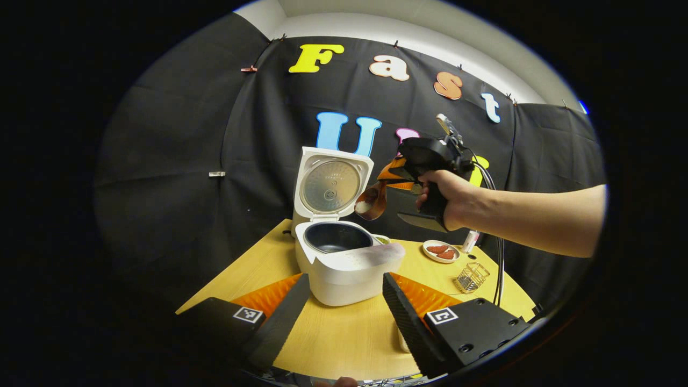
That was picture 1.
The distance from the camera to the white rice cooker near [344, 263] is 31 cm.
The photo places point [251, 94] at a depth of 69 cm.
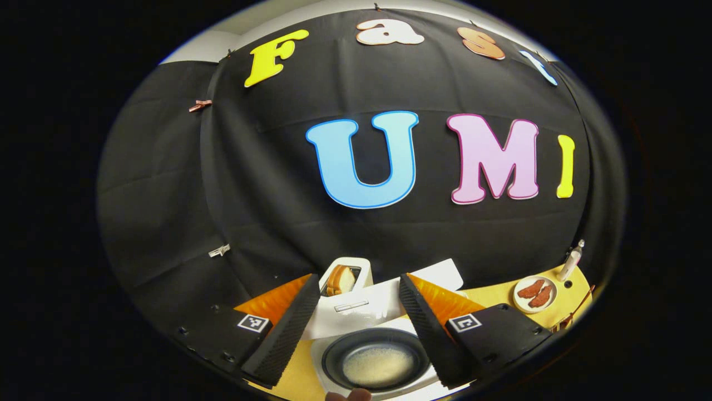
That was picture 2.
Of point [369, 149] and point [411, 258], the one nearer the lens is point [369, 149].
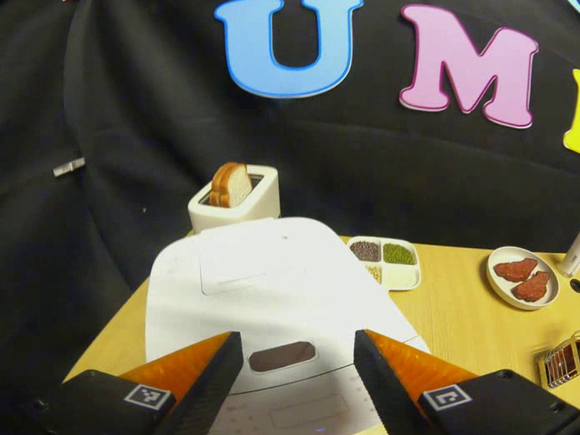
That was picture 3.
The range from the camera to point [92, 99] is 52 cm.
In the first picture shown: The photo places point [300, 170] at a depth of 45 cm.
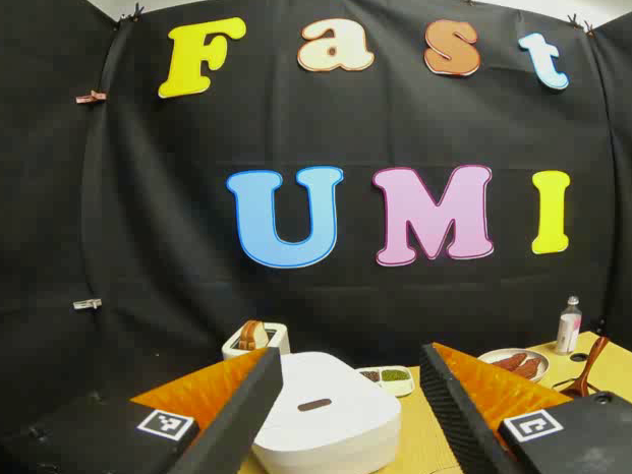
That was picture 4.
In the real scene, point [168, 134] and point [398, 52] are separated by 77 cm, point to point.
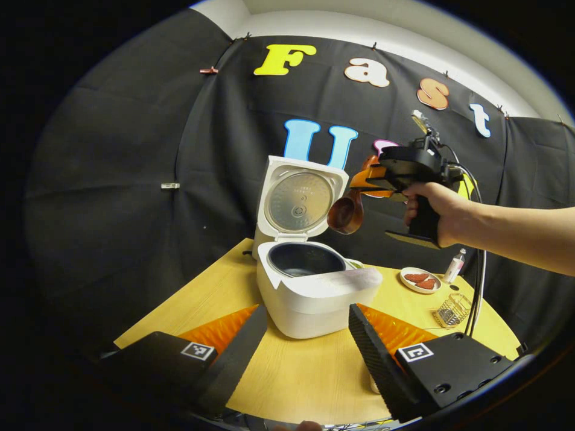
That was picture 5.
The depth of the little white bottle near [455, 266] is 60 cm.
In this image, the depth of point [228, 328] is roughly 10 cm.
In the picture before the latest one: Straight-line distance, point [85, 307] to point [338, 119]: 100 cm.
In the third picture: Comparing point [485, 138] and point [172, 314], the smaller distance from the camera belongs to point [172, 314].
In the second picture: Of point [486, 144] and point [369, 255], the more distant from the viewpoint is point [369, 255].
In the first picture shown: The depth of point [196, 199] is 61 cm.
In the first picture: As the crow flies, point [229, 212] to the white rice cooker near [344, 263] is 81 cm.
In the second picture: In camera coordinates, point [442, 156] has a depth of 44 cm.
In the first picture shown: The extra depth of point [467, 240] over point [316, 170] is 25 cm.
